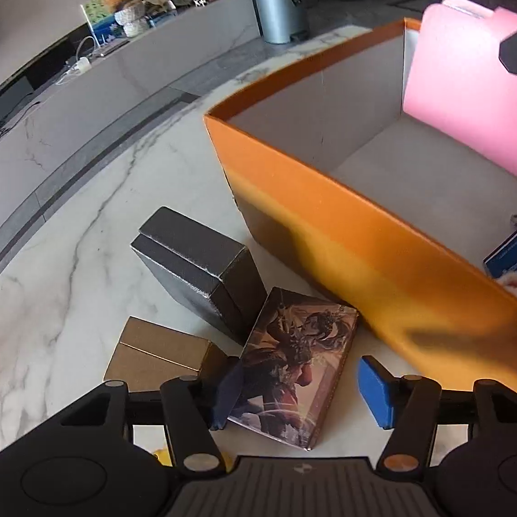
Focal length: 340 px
Question: Which way must the brown cardboard box located at (155, 357) move to reach the illustrated card box located at (296, 370), left or right?
Answer: right

Question: In the picture, would the black box located at (201, 270) be moved right or left to get to the illustrated card box located at (296, 370)?
Answer: right

Question: To be placed on the brown cardboard box located at (155, 357), does the black box located at (201, 270) have to go down or up in the frame?
Answer: down

Question: Is the illustrated card box located at (296, 370) too wide for a 0.027 m grip? Reply YES or NO.
Answer: YES

Question: Toward the black box located at (201, 270), does the illustrated card box located at (296, 370) need to move up or down in the image?
Answer: up

